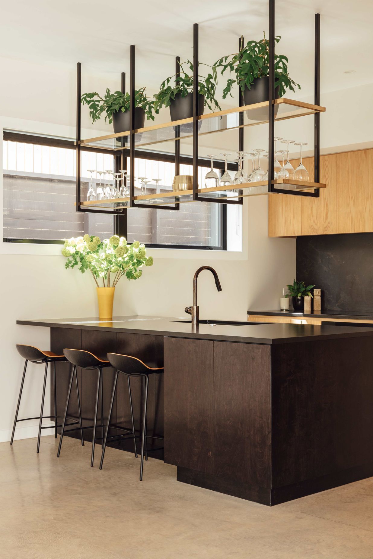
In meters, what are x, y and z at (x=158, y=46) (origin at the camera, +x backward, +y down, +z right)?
(-4.77, -1.76, -0.21)

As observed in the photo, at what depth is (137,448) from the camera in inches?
182

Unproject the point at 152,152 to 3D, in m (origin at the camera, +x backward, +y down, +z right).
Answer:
(-5.86, -1.18, -0.31)

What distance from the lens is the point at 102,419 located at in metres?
4.79

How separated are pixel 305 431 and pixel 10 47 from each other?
357cm

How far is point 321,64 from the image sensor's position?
5.14m

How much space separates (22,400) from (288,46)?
3474mm

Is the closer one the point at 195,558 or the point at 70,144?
the point at 195,558

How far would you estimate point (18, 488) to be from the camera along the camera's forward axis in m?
3.80

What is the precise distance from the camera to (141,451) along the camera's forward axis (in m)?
3.92

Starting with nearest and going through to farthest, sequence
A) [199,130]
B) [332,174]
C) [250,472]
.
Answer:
[250,472] < [199,130] < [332,174]

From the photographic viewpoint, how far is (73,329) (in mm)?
5129

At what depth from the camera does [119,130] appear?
4.85 meters

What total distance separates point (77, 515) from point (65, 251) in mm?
2437

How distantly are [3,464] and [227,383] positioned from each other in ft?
5.94

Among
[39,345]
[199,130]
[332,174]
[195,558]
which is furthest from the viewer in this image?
[332,174]

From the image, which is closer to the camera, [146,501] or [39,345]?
[146,501]

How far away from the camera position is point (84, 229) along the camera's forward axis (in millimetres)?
5734

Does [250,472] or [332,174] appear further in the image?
[332,174]

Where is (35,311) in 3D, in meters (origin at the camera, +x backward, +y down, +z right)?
(-5.29, 0.27, -1.26)

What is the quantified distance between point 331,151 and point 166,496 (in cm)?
396

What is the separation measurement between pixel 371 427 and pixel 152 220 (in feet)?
10.3

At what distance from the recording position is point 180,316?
6.38 meters
